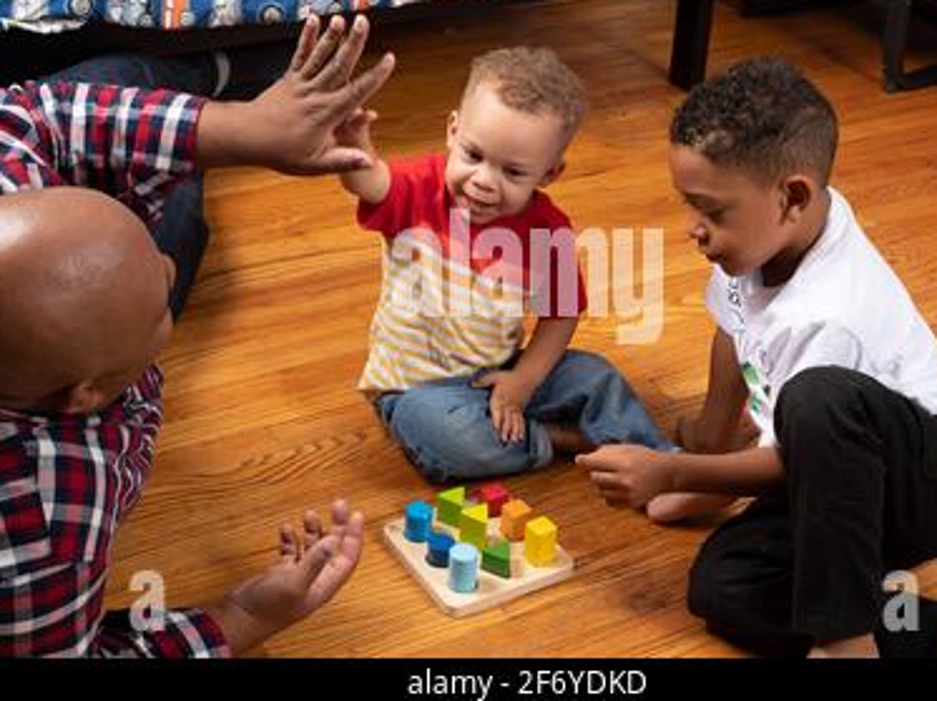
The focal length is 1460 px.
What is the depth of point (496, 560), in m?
1.642
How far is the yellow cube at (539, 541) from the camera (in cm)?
166.2
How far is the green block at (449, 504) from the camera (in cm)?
172.7
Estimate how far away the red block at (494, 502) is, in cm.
175.8
